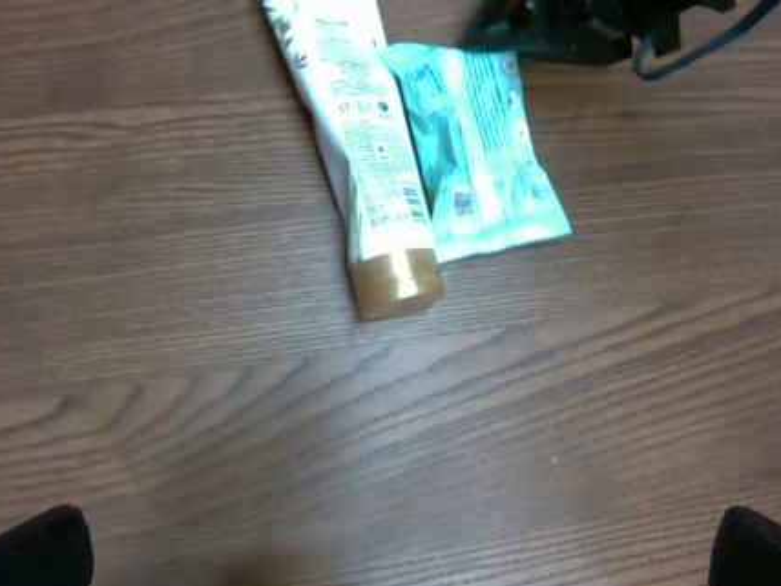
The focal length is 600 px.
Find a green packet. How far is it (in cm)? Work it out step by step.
Pixel: (495, 207)
Edges: (449, 48), (505, 248)
Size in the image = √((505 - 449)² + (248 - 48)²) = 208 px
True size ≈ 12.0 cm
Depth = focal length · true size / size in the image = 600 · 12.0 / 208 = 34.6 cm
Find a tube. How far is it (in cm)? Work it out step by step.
Pixel: (329, 30)
Edges: (323, 161), (408, 135)
Size in the image = √((408 - 323)² + (161 - 135)²) = 89 px
True size ≈ 4.9 cm
Depth = focal length · true size / size in the image = 600 · 4.9 / 89 = 33.0 cm
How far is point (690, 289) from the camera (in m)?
0.37
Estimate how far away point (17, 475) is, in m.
0.32
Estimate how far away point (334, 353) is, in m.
0.34
